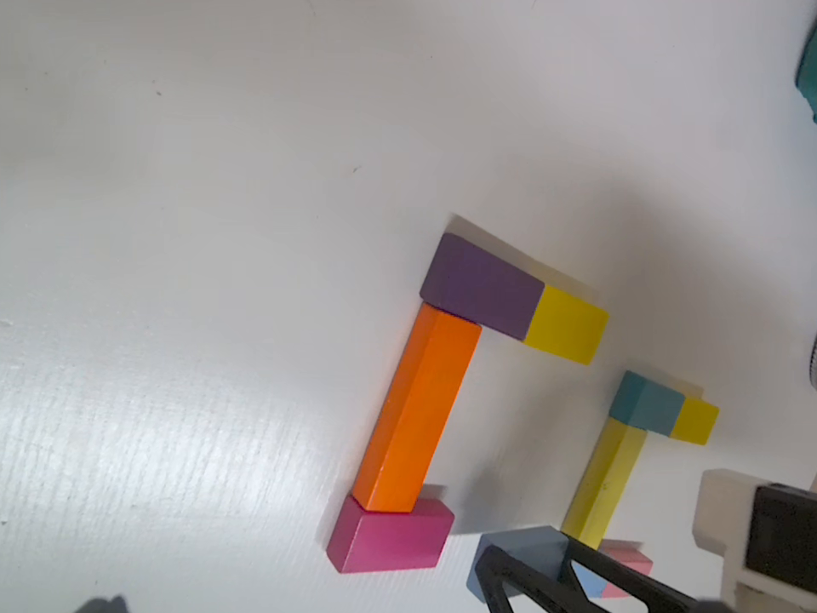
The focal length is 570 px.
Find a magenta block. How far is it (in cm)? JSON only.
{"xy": [378, 541], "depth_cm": 25.9}
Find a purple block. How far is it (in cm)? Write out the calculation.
Position in the image: (474, 285)
Edges: (470, 321), (496, 257)
Size in pixels = sqrt((496 - 470)^2 + (321 - 257)^2) = 69 px
True size: about 2.9 cm
Depth = focal length * true size / size in pixels = 570 * 2.9 / 69 = 24.0 cm
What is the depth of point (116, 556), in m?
0.205
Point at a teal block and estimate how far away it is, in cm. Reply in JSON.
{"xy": [644, 406], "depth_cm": 36.4}
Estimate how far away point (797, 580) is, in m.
0.235
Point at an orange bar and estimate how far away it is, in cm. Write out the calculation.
Position in the image: (440, 346)
Edges: (378, 511), (452, 315)
Size in pixels = sqrt((452 - 378)^2 + (511 - 315)^2) = 210 px
True size: about 8.9 cm
Depth = focal length * true size / size in pixels = 570 * 8.9 / 210 = 24.2 cm
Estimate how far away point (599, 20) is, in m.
0.265
